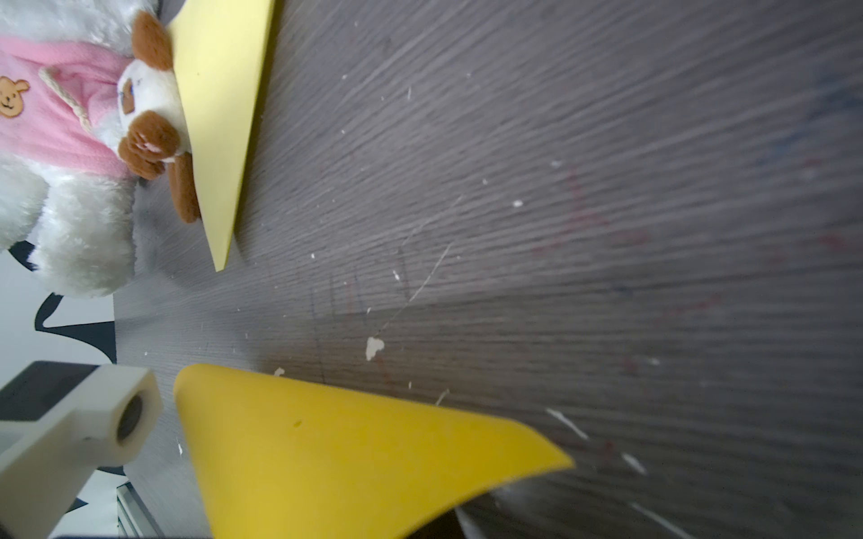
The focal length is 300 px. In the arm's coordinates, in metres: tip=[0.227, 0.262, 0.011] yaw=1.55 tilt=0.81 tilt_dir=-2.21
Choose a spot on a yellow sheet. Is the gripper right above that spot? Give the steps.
Yellow sheet: at (220, 30)
Where the gripper would land: (425, 438)
Error right in the picture ≈ -0.125 m
Error up in the picture ≈ 0.166 m
Picture right, in the arm's axes = (cos(yaw), sin(yaw)) = (cos(1.55), sin(1.55)) = (0.021, 1.000)
Picture up, in the arm's axes = (-sin(yaw), cos(yaw)) = (-1.000, 0.021)
Move = error right · picture right + error up · picture up = -0.125 · (0.021, 1.000) + 0.166 · (-1.000, 0.021) = (-0.169, -0.122) m
New position = tip + move = (0.227, 0.262) + (-0.169, -0.122) = (0.058, 0.140) m
Distance to move = √((-0.169)² + (-0.122)²) = 0.208 m
Lined up (within 0.02 m)? 0.208 ≥ 0.02, so no
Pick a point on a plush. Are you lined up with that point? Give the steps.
Plush: at (94, 130)
Where the gripper would land: (425, 438)
Error right in the picture ≈ -0.330 m
Error up in the picture ≈ 0.160 m
Picture right, in the arm's axes = (cos(yaw), sin(yaw)) = (cos(1.55), sin(1.55)) = (0.021, 1.000)
Picture up, in the arm's axes = (-sin(yaw), cos(yaw)) = (-1.000, 0.021)
Move = error right · picture right + error up · picture up = -0.330 · (0.021, 1.000) + 0.160 · (-1.000, 0.021) = (-0.167, -0.327) m
New position = tip + move = (0.227, 0.262) + (-0.167, -0.327) = (0.060, -0.065) m
Distance to move = √((-0.167)² + (-0.327)²) = 0.367 m
Lined up (within 0.02 m)? 0.367 ≥ 0.02, so no
